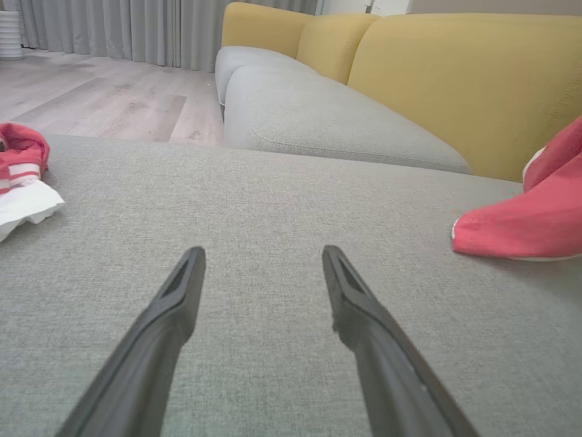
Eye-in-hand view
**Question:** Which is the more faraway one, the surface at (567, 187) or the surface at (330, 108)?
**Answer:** The surface at (330, 108).

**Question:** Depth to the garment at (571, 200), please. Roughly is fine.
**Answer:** 24 cm.

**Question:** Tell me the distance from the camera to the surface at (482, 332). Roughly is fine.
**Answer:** 20 cm.

